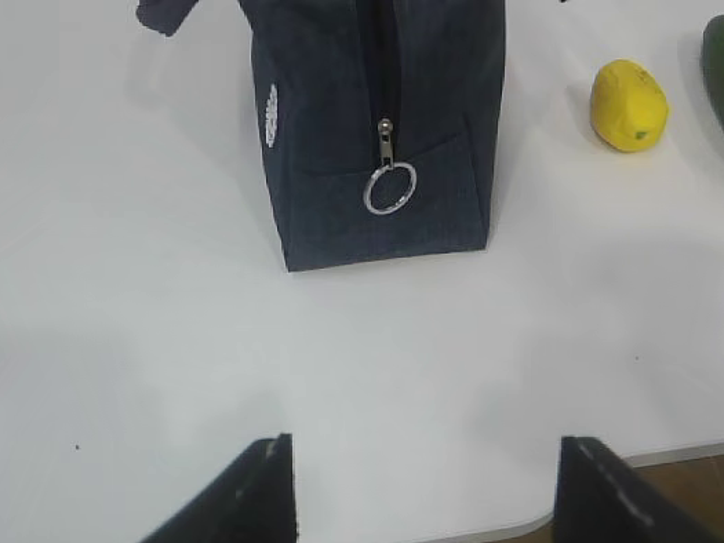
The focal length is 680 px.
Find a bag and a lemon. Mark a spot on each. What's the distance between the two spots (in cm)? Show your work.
Bag: pixel (371, 123), depth ≈ 36.1 cm
Lemon: pixel (629, 105), depth ≈ 46.6 cm
Difference across the image ≈ 17.5 cm
Depth difference = 46.6 − 36.1 = 10.5 cm
Straight-line distance = √(difference across the image² + depth difference²) = √(17.5² + 10.5²) = 20.4 cm
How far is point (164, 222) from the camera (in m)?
0.459
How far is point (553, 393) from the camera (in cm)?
38.5
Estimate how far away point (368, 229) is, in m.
0.416
